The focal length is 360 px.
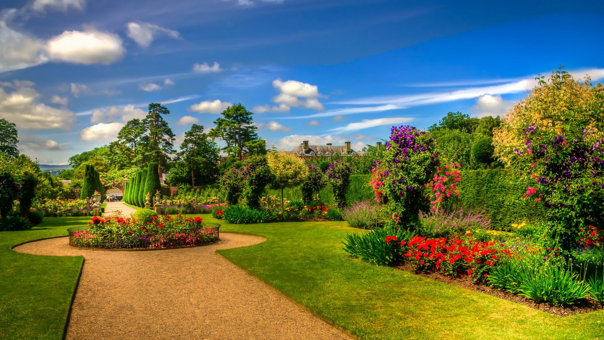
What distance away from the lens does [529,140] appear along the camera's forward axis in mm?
6777

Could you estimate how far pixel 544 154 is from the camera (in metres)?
6.58

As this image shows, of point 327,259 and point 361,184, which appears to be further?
point 361,184

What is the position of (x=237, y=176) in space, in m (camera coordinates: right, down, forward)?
(-3.53, 0.37, 19.81)

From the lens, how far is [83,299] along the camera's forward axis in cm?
636

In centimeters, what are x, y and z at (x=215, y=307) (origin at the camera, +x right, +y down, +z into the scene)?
(-143, 226, 598)

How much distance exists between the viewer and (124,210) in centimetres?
2753

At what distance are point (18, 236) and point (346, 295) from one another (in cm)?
1223

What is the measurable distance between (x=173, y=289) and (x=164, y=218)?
238 inches

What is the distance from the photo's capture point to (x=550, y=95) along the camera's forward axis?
1841 centimetres

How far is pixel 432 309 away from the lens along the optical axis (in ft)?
19.0

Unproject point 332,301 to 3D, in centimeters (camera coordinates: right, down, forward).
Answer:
(53, 225, 623)

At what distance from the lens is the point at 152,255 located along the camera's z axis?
1012cm

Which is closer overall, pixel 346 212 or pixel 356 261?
pixel 356 261

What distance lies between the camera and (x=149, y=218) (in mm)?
12930

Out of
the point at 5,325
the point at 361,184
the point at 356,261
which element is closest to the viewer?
the point at 5,325

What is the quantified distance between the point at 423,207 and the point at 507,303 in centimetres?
380

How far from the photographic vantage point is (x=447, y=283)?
7.06m

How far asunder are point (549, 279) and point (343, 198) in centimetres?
1476

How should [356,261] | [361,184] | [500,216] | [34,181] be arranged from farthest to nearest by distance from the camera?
[361,184] → [34,181] → [500,216] → [356,261]

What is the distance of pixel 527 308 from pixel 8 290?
8.86 metres

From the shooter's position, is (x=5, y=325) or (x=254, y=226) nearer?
(x=5, y=325)

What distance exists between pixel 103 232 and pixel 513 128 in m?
20.2
